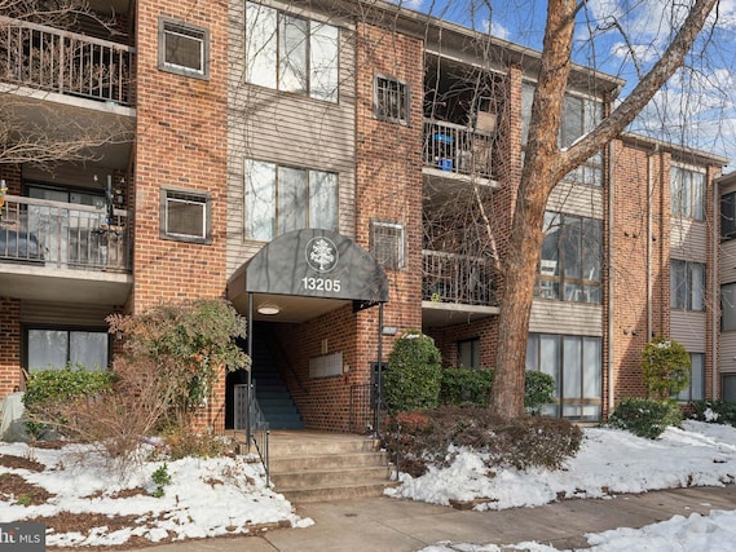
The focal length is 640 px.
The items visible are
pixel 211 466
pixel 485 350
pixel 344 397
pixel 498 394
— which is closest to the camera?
pixel 211 466

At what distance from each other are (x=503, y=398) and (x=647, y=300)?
9815mm

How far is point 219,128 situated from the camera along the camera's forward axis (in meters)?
12.1

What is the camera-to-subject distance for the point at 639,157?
18523mm

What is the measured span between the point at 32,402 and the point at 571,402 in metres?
12.3

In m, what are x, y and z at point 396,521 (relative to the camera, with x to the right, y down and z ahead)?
(0.33, 2.86, 7.45)

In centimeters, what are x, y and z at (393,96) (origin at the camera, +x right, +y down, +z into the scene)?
(56, -391, 1392)

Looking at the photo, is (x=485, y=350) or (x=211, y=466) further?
(x=485, y=350)

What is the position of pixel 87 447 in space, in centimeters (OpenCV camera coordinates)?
(-356, 218, 814)

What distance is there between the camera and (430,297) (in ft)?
47.2

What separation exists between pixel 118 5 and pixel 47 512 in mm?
9920

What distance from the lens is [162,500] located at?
7.12m

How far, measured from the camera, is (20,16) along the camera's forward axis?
10.6 meters

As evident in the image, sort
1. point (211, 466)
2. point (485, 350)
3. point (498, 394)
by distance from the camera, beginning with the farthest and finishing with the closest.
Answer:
point (485, 350) → point (498, 394) → point (211, 466)

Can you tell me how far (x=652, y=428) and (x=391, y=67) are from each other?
9774mm

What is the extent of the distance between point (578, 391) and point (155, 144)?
464 inches

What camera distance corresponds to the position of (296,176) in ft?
42.4

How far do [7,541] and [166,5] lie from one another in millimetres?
9448

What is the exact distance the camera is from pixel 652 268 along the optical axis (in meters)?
18.3

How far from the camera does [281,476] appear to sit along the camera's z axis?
866 centimetres

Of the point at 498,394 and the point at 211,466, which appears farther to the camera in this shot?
the point at 498,394

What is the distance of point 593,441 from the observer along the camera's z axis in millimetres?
12760

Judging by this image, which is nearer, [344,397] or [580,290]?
[344,397]
